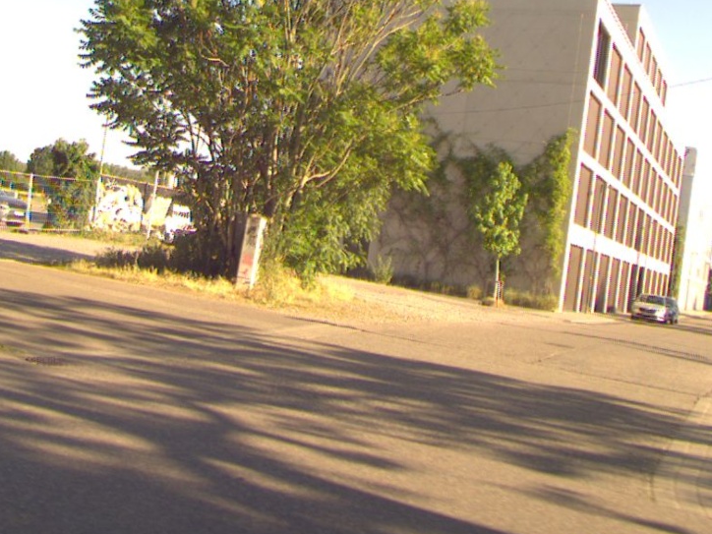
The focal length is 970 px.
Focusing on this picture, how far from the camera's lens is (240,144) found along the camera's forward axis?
19844 mm

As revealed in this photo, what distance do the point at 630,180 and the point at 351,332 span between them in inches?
2016

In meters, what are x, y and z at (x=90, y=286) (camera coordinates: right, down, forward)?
(-4.94, 0.37, 17.61)

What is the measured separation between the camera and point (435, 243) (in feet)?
158

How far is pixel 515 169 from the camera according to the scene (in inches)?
1849

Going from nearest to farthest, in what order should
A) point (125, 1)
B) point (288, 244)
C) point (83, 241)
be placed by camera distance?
1. point (125, 1)
2. point (288, 244)
3. point (83, 241)

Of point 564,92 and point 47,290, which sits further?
point 564,92

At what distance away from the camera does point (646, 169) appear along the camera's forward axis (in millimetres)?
71558

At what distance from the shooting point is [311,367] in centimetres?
1189

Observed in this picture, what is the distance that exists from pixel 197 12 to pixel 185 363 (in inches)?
362

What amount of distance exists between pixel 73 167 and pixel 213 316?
66.3ft

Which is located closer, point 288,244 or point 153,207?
point 288,244

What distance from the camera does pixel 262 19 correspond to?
20.9 meters

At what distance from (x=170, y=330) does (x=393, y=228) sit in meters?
36.3

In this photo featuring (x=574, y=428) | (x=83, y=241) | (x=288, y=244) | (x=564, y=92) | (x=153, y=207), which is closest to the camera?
(x=574, y=428)

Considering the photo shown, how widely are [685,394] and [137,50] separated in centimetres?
1082

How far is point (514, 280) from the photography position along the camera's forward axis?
4693cm

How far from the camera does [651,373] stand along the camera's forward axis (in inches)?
692

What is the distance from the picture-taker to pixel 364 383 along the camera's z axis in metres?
11.3

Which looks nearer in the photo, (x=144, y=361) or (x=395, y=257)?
(x=144, y=361)

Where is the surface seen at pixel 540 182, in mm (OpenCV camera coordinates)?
(8345, -3833, 46603)

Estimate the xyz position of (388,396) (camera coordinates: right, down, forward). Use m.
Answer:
(0.31, 1.31, 10.65)

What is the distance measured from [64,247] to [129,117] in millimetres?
8946
